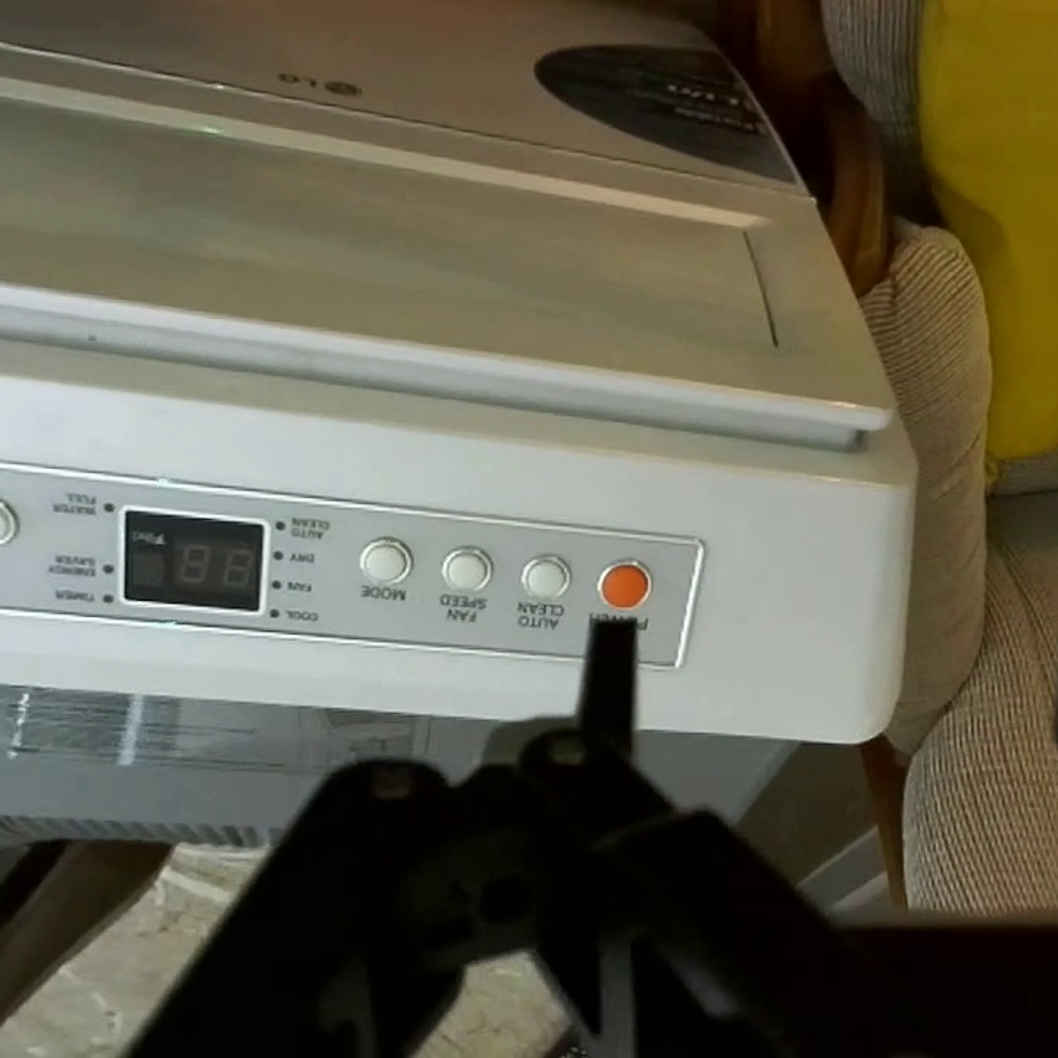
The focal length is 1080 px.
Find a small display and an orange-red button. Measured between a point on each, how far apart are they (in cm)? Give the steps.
Small display: pixel (191, 556), depth ≈ 33.3 cm
Orange-red button: pixel (623, 582), depth ≈ 36.1 cm
Offset in the image plane ≈ 13.3 cm
Depth offset = 36.1 - 33.3 = 2.8 cm
Total distance = sqrt(offset in the image plane^2 + depth offset^2) = sqrt(13.3^2 + 2.8^2) = 13.6 cm
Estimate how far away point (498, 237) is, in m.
0.40
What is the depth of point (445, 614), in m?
0.35
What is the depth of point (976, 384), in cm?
60.4
